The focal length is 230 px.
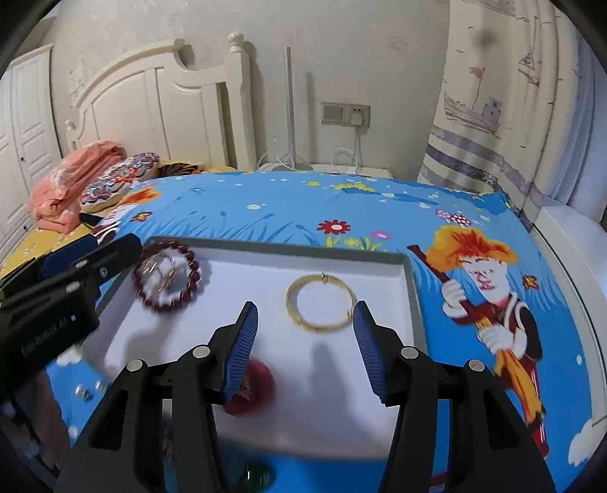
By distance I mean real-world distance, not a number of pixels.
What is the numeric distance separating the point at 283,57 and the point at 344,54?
0.698 ft

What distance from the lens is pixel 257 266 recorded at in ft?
0.770

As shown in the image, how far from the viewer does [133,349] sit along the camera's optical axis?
161 millimetres

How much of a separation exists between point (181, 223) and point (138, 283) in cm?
13.0

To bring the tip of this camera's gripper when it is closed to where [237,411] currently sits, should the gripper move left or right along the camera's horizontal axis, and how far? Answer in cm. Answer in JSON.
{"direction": "left", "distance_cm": 4.8}

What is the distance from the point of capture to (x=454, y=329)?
0.569ft

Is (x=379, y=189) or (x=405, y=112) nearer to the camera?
(x=379, y=189)

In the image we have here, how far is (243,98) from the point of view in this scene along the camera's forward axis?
695mm

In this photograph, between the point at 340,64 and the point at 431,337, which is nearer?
the point at 431,337

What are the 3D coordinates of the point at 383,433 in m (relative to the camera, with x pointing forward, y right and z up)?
(0.116, 0.053, -0.124)

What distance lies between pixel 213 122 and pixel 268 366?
91.8cm

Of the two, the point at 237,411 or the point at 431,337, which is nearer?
the point at 237,411

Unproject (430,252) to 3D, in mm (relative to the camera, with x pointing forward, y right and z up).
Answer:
(252, 149, -3)

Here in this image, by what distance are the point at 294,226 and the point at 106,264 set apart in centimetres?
23.0

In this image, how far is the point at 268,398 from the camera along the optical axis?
0.461 ft

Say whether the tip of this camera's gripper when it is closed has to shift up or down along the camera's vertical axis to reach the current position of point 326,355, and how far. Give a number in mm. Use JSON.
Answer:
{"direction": "down", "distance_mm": 43}

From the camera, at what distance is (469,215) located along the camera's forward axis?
0.318 m

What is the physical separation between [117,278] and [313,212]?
260mm

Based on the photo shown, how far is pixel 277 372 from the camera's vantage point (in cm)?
15.6

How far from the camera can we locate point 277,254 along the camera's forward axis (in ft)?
0.738

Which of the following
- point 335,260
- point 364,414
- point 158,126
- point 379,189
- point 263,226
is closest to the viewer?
point 364,414

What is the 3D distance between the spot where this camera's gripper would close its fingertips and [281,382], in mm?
65

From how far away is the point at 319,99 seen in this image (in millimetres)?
707

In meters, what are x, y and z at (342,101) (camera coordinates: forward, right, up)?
(0.697, 0.131, 0.523)

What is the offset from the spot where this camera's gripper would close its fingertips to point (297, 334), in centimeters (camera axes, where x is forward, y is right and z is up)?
(5.0, -0.7, -3.1)

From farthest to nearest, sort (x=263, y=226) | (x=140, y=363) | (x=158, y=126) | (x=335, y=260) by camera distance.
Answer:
1. (x=158, y=126)
2. (x=263, y=226)
3. (x=335, y=260)
4. (x=140, y=363)

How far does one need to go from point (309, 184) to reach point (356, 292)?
9.06 inches
